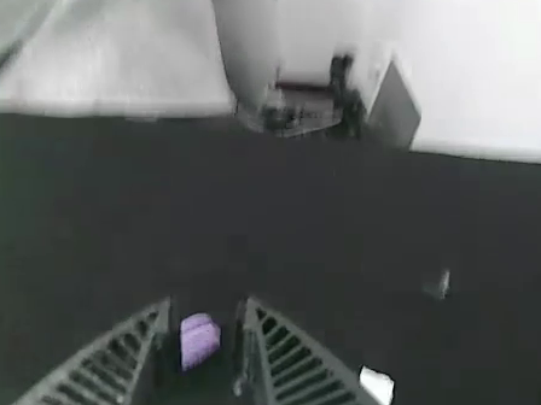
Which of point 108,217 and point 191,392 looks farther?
point 108,217

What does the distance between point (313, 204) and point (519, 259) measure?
154mm

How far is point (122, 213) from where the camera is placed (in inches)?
15.95

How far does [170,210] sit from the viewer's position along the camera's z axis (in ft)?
1.36

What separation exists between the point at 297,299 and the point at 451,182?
0.19 meters

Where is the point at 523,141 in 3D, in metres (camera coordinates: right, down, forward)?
(0.380, -0.091, 0.875)

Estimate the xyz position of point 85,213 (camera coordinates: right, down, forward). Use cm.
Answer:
(-13.9, 0.8, 40.1)

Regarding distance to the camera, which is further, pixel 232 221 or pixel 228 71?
pixel 228 71

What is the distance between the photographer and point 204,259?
15.06 inches

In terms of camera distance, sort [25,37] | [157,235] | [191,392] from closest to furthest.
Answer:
1. [191,392]
2. [157,235]
3. [25,37]

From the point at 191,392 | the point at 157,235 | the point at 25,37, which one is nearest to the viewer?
the point at 191,392

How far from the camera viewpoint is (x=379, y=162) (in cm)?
48.0

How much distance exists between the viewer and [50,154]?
443 mm

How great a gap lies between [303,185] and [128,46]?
0.899 ft

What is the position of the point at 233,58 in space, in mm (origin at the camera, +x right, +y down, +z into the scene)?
(-47, -182, 702)

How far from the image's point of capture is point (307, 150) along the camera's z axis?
48.1cm

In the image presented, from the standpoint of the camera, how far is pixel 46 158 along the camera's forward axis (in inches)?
17.33

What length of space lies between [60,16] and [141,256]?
33.8cm

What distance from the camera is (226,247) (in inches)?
15.47

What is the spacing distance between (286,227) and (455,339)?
5.41 inches

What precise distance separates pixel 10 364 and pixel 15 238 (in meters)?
0.10

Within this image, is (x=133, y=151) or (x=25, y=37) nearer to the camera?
(x=133, y=151)

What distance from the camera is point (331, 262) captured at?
39.5 cm
